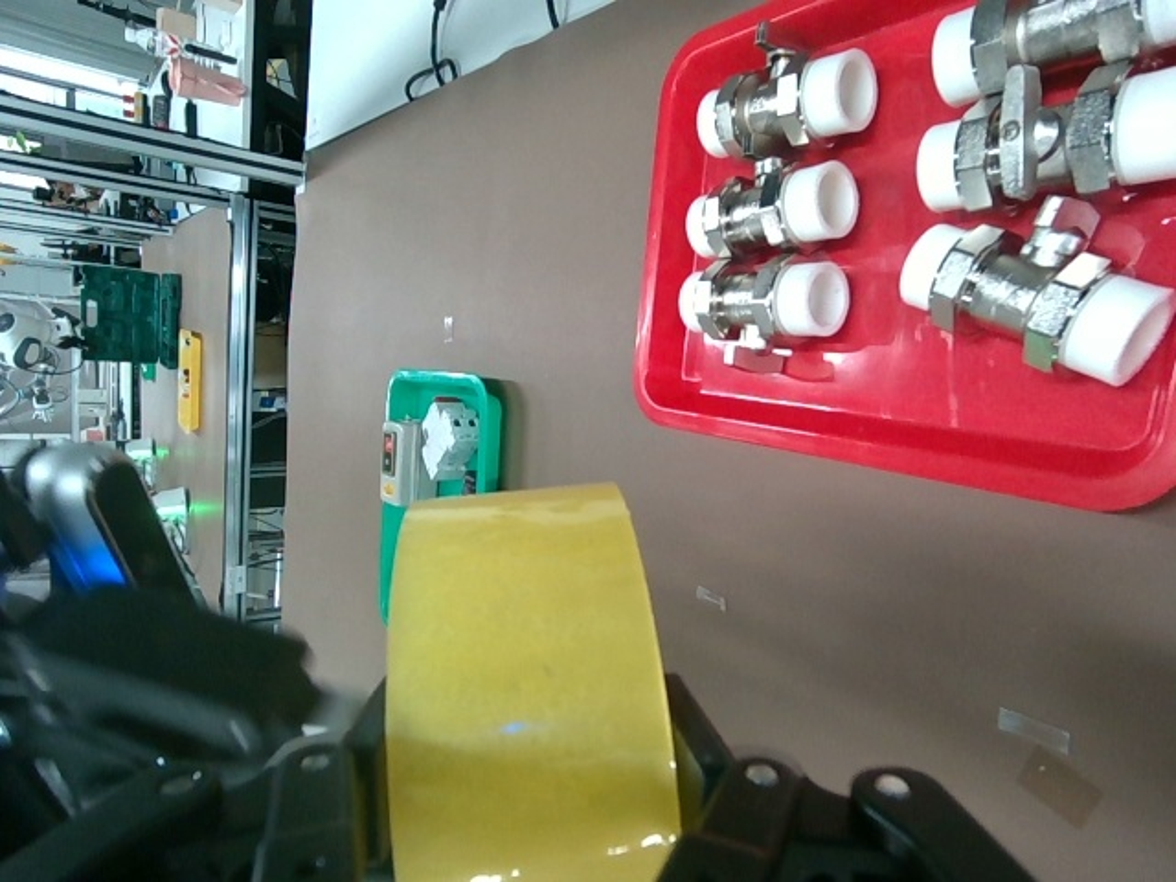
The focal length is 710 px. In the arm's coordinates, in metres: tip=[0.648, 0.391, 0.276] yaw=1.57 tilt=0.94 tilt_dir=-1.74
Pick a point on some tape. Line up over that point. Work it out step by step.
Tape: at (524, 682)
Where the gripper would land: (1042, 570)
Error right in the picture ≈ 0.033 m (as if seen from straight overhead; perspective puts the point's pixel left of the landing spot)
Error up in the picture ≈ 0.018 m (as if seen from straight overhead; perspective puts the point's pixel below the landing spot)
Picture right, in the arm's axes = (cos(yaw), sin(yaw)) = (cos(1.57), sin(1.57)) = (0.001, 1.000)
Picture up, in the arm's axes = (-sin(yaw), cos(yaw)) = (-1.000, 0.001)
Move = error right * picture right + error up * picture up = 0.033 * (0.001, 1.000) + 0.018 * (-1.000, 0.001) = (-0.018, 0.033) m
Target = tip + move = (0.648, 0.391) + (-0.018, 0.033) = (0.630, 0.424) m
Distance to move = sqrt((-0.018)^2 + 0.033^2) = 0.038 m
Lined up before moving (within 0.02 m)? 0.038 >= 0.02, so no
